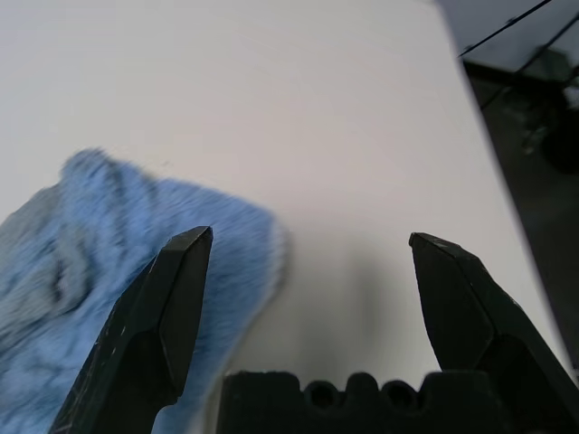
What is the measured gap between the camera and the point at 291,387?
60mm

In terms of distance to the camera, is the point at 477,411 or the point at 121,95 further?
the point at 121,95

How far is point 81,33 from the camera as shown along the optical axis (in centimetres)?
24.5

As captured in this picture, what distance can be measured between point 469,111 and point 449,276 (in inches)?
9.95

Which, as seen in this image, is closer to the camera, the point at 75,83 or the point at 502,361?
the point at 502,361

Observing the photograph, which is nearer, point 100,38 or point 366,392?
point 366,392

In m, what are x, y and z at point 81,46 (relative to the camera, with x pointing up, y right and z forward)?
(0.116, -0.138, 0.241)

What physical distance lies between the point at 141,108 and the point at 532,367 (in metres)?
0.23

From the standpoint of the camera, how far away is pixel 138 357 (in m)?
0.07

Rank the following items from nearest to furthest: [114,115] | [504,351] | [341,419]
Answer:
[341,419], [504,351], [114,115]

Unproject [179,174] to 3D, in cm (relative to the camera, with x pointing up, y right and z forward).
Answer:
(2.5, -6.3, 21.4)

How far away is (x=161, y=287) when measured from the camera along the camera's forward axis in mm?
84

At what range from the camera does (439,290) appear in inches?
4.16

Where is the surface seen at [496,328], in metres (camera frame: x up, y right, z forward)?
(-0.025, 0.047, 0.079)

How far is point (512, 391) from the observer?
0.08 meters

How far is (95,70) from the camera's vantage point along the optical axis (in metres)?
0.23

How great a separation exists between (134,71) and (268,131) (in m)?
0.10

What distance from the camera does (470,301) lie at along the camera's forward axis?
8.9 cm

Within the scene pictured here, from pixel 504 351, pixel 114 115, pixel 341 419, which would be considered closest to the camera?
pixel 341 419

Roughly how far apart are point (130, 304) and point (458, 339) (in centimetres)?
8.3

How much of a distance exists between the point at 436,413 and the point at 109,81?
254 mm

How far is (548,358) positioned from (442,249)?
0.130ft

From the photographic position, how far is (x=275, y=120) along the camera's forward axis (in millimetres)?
249
